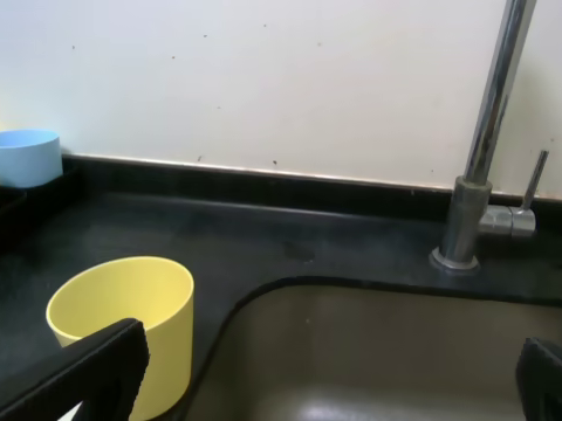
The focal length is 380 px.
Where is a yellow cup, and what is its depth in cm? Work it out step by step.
Pixel: (135, 287)
Edge pixels: (89, 269), (189, 377)
Size in the image = √((189 − 89)² + (377 − 269)²) = 147 px
Real size ≈ 9.4 cm
Distance from the camera = focal length × real size ÷ size in the image = 380 × 9.4 ÷ 147 = 24.3 cm
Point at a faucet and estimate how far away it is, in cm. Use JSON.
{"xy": [475, 216], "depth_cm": 38.9}
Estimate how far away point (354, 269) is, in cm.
39.7
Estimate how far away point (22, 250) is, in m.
0.390
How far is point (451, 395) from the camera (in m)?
0.436
